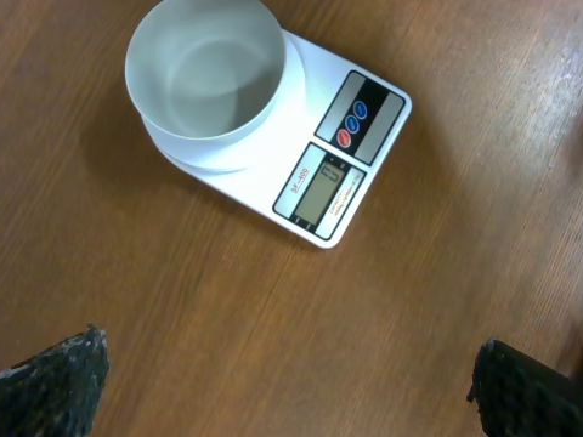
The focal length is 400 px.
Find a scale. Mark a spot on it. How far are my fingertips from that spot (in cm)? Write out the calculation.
Where the fingertips would meet: pixel (293, 358), depth ≈ 9.5 cm
Scale: pixel (298, 170), depth ≈ 33.2 cm
Ahead = object depth - fingertip depth = 33.2 - 9.5 = 23.7 cm
Right of the fingertips ≈ 0.2 cm
Down from the fingertips ≈ -7.5 cm
Total distance = √(ahead² + right² + down²) = √(23.7² + 0.2² + (-7.5)²) = 24.9 cm
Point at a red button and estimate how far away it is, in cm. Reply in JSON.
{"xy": [343, 137], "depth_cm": 33.6}
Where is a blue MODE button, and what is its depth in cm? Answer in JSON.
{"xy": [360, 108], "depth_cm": 33.8}
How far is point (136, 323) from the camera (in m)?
0.35
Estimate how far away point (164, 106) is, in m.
0.32
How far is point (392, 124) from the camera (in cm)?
33.8
